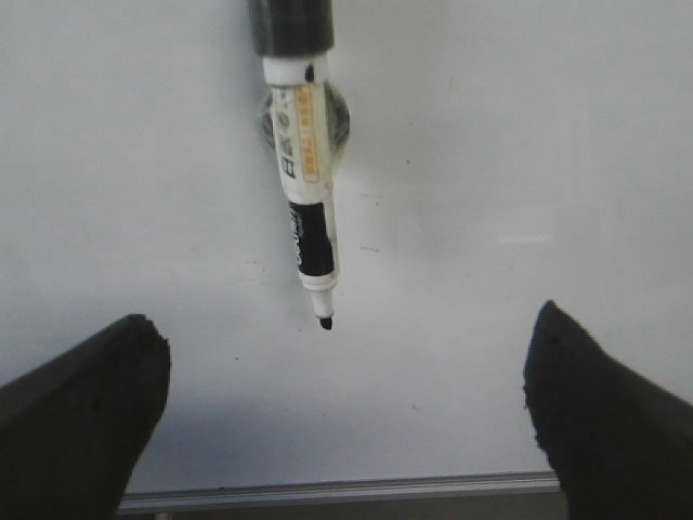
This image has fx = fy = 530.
Find the depth of the point at (631,392). Tell me briefly.
Answer:
Looks like 7.7 cm.
Roughly how far is the point at (441,364) from the point at (357,174) in the actual scene? Tell me briefly.
Answer:
approx 10.9 cm
From the camera's point of view, is the point at (295,65) or the point at (460,313) farther away? Tell me briefly.
Answer:
The point at (460,313), by depth.
How far from the camera would you say the point at (521,303) is? Tell me briefly.
Answer:
23.1 cm, roughly.
